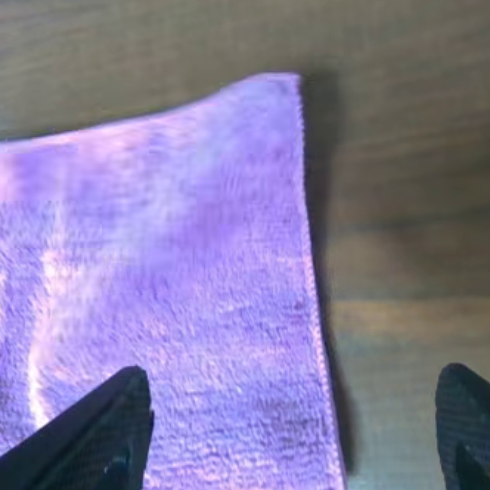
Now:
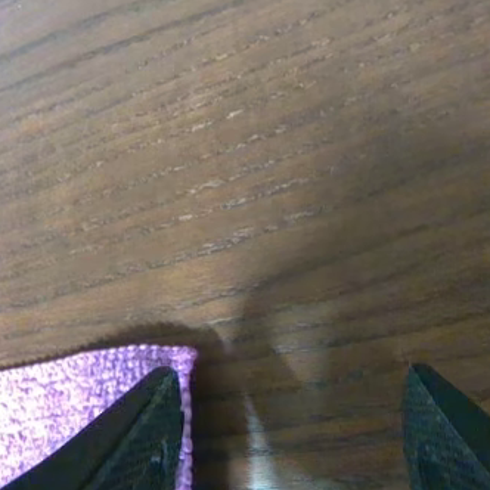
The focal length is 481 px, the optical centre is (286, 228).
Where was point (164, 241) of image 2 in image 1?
[293, 51]
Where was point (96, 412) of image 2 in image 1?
[245, 136]
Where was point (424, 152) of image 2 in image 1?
[442, 10]
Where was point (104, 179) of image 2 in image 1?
[256, 18]
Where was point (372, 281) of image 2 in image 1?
[410, 69]
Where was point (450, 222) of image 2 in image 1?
[452, 42]
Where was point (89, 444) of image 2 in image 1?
on the gripper
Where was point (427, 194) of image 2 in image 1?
[441, 29]
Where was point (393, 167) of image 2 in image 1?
[426, 17]
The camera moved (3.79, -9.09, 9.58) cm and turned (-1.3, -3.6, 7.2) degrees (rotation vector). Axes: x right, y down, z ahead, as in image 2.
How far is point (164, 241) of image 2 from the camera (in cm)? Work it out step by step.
Same point in image 1: (293, 51)
Lens distortion: small
Corrected for the turn = (293, 51) rotated by (1.3, 3.6, -7.2) degrees = (300, 37)
Shift in y = 37 - 241 = -204 px
Pixels from centre = 37 - 228 = -191 px
Depth = (focal length · move down - pixels from centre · move ahead) / shift = (481 · (-9.09) - (-191) · 9.58) / (-204) = (-4372.29 - (-1829.78)) / (-204) = -2542.51 / (-204) = 12.5 cm
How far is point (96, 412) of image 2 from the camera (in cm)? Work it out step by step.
Same point in image 1: (245, 136)
Lens distortion: small
Corrected for the turn = (245, 136) rotated by (1.3, 3.6, -7.2) degrees = (263, 129)
Shift in y = 129 - 412 = -283 px
Pixels from centre = 129 - 228 = -99 px
Depth = (focal length · move down - pixels from centre · move ahead) / shift = (481 · (-9.09) - (-99) · 9.58) / (-283) = (-4372.29 - (-948.42)) / (-283) = -3423.87 / (-283) = 12.1 cm
